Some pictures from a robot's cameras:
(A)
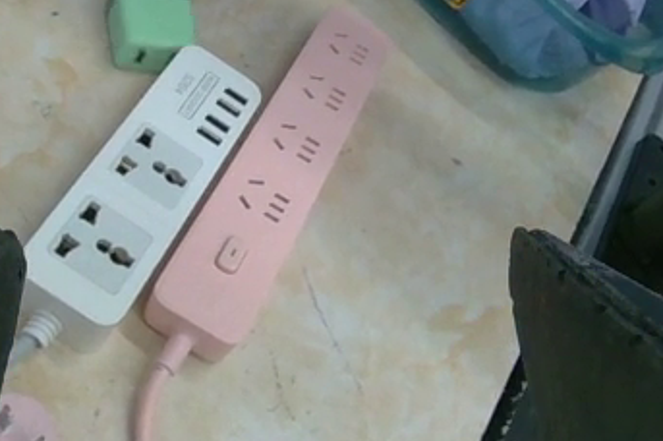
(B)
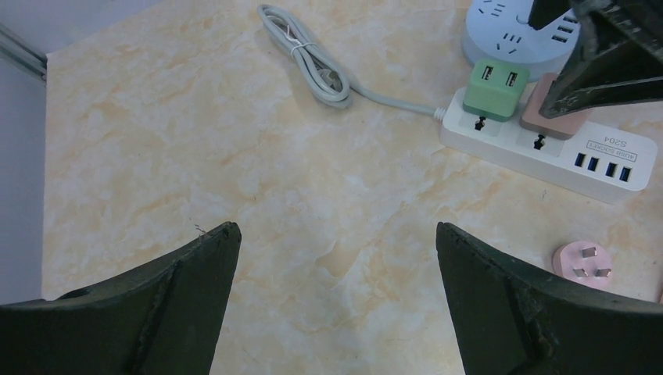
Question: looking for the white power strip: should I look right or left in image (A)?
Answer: Left

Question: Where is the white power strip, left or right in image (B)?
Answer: Right

